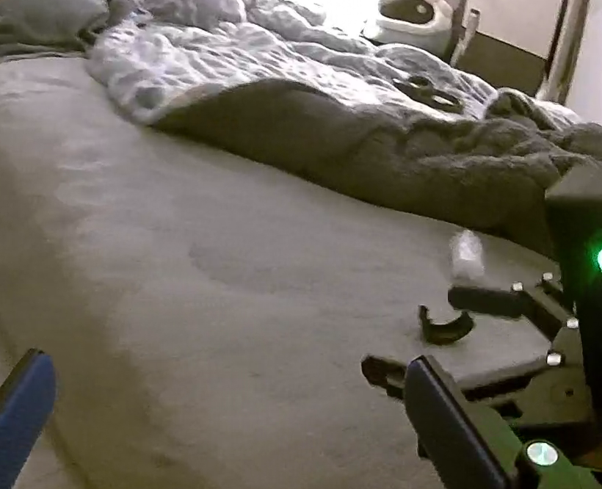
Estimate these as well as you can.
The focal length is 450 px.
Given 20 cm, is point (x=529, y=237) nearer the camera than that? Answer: Nope
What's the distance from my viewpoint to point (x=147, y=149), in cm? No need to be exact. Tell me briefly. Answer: Relative to the camera, point (x=147, y=149) sits at a depth of 55 cm.
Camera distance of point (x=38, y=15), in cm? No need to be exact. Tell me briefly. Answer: Point (x=38, y=15) appears at a camera distance of 90 cm.
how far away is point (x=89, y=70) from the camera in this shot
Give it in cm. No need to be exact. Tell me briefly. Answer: Seen from the camera, point (x=89, y=70) lies at a depth of 79 cm.
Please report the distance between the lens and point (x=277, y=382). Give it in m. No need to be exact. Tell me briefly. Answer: Point (x=277, y=382) sits 0.30 m from the camera.
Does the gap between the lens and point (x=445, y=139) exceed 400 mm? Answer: Yep
